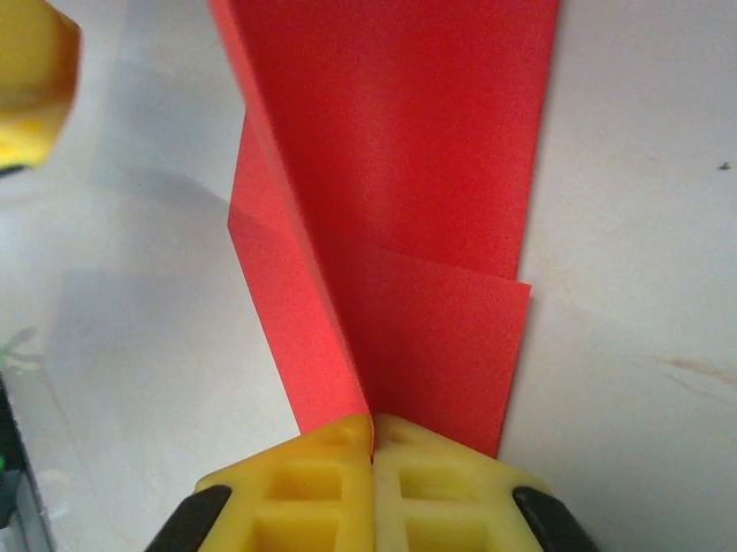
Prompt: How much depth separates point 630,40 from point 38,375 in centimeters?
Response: 19.7 cm

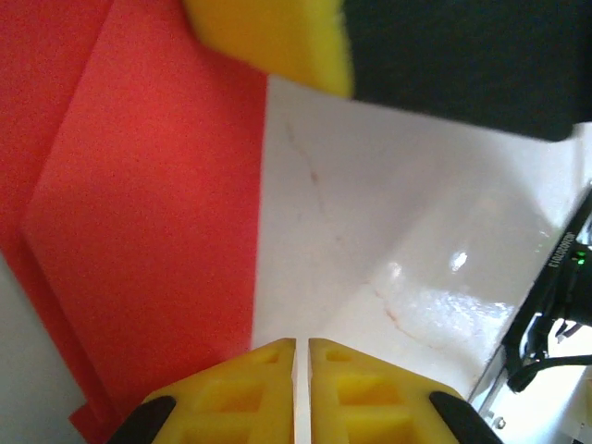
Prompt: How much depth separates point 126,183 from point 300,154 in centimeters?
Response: 2.9 cm

